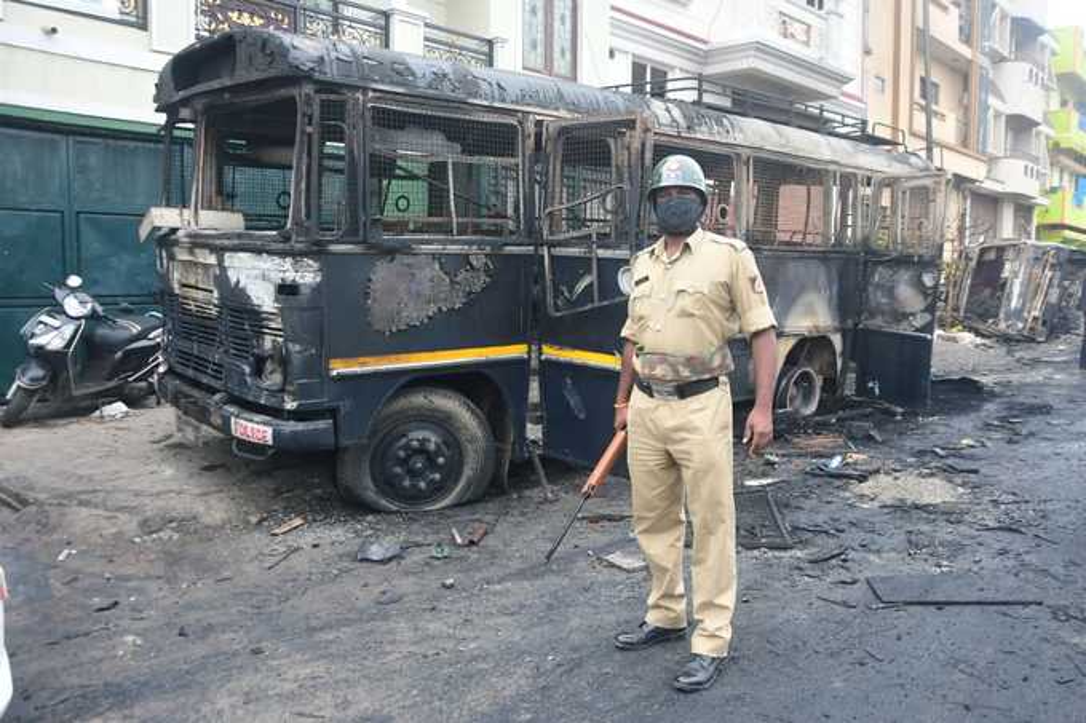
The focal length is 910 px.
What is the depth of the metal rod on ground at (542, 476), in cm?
605.9
